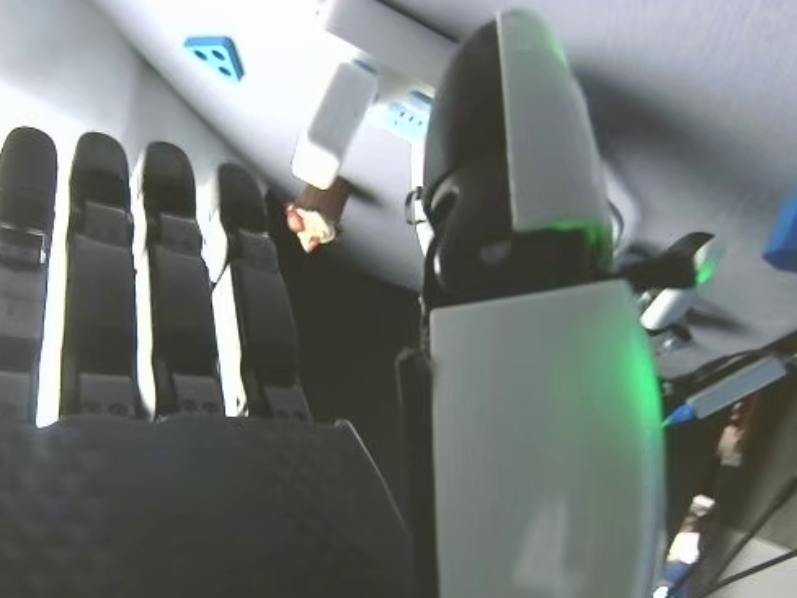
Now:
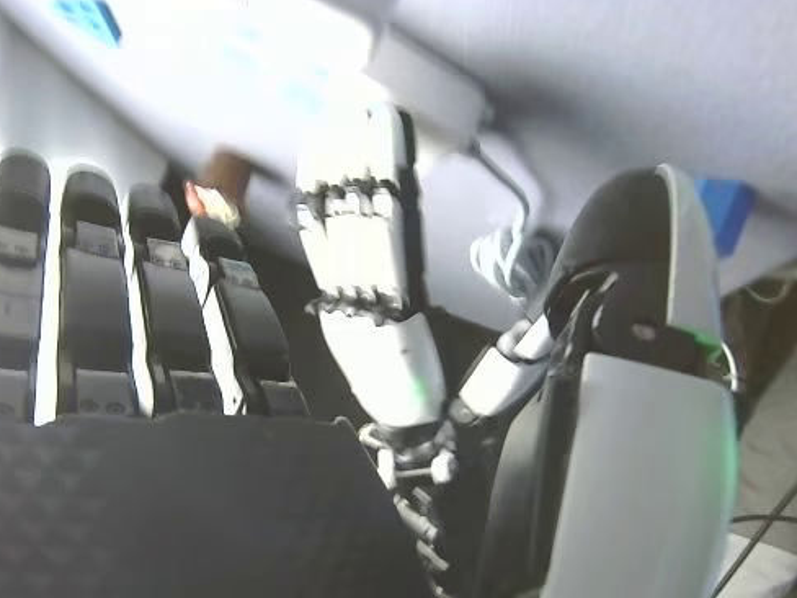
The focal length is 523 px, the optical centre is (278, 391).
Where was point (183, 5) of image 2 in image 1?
[304, 43]
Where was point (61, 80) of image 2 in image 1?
[181, 112]
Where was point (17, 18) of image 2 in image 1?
[149, 58]
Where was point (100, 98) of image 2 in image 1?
[213, 127]
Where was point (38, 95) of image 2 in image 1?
[162, 124]
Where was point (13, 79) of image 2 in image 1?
[143, 110]
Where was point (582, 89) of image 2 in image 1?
[679, 109]
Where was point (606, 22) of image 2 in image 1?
[703, 47]
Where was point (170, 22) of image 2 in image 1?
[290, 58]
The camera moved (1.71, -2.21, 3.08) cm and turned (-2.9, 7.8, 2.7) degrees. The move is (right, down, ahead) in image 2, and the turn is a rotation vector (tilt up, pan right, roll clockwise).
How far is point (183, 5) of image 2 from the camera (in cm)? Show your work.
Same point in image 1: (304, 43)
Lens distortion: too large to triangulate
Estimated depth ~ 31.3 cm
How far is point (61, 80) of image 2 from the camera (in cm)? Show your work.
Same point in image 1: (181, 112)
Lens distortion: too large to triangulate
Estimated depth ~ 49.2 cm
